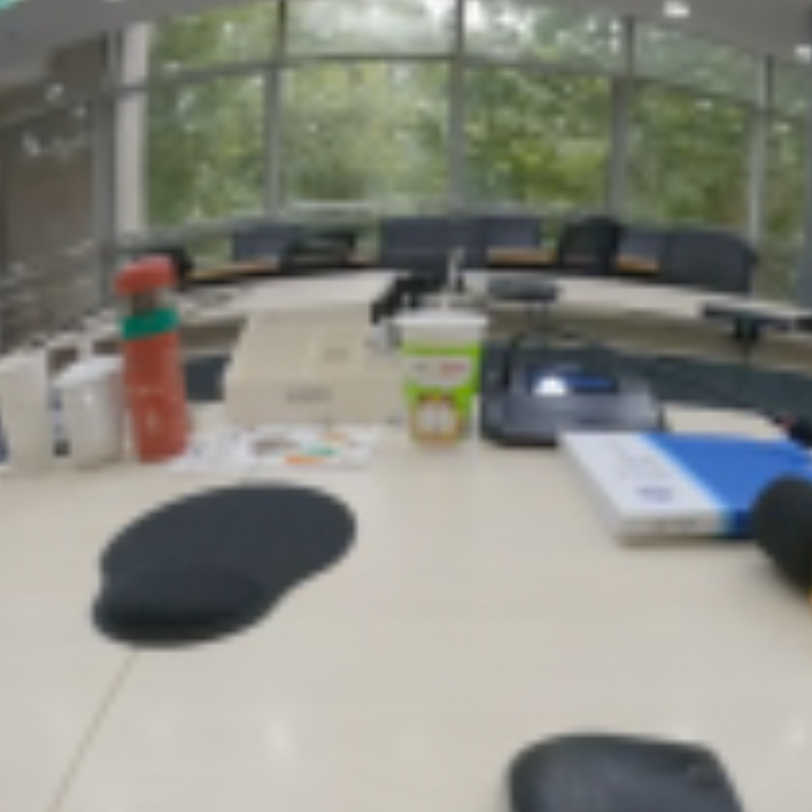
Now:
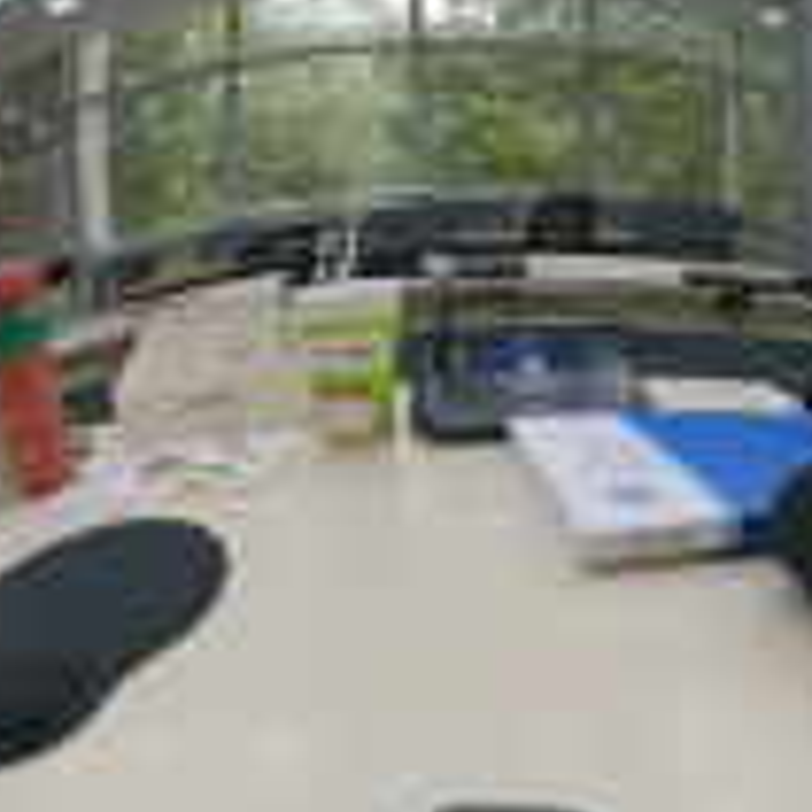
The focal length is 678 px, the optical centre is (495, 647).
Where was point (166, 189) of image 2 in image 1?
[194, 179]
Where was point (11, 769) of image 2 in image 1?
[202, 647]
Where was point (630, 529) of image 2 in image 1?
[654, 515]
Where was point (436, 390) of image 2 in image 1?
[501, 404]
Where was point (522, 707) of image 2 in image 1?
[582, 620]
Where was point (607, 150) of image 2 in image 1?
[631, 169]
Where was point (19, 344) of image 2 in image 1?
[154, 327]
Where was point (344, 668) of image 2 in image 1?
[459, 591]
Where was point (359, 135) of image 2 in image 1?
[388, 137]
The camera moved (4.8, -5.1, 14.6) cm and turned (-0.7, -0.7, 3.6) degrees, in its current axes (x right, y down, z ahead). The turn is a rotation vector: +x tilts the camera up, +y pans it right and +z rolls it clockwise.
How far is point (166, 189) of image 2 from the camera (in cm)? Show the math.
Match in image 1: (194, 179)
Lens distortion: too large to triangulate
Depth by eye ≈ 372.9 cm
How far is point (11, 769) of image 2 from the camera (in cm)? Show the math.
Match in image 1: (202, 647)
Lens distortion: too large to triangulate
Depth by eye ≈ 24.8 cm
